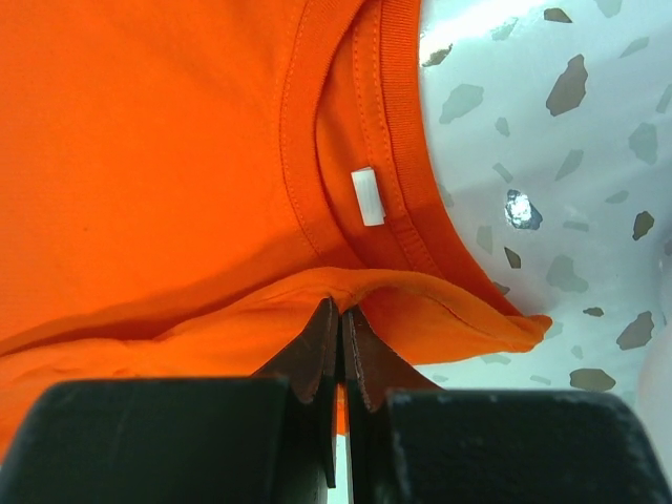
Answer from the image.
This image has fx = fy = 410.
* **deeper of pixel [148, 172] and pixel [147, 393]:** Pixel [148, 172].
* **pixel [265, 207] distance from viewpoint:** 21.6 centimeters.
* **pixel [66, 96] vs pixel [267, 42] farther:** Pixel [66, 96].
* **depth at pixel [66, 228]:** 26.2 centimeters.
